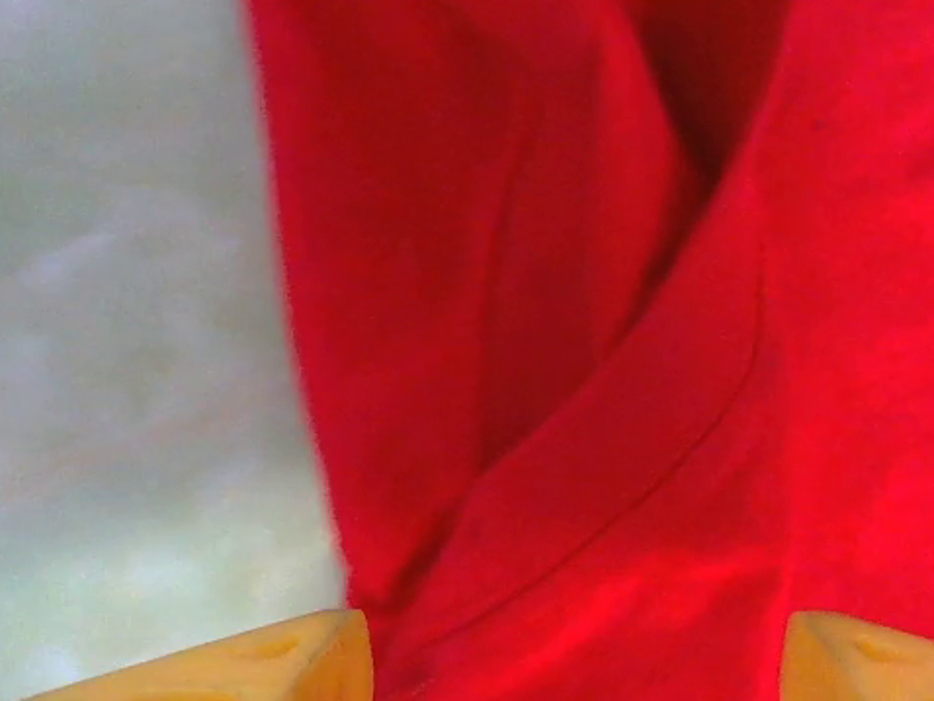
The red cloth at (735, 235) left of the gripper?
No.
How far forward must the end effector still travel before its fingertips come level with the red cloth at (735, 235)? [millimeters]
52 mm.
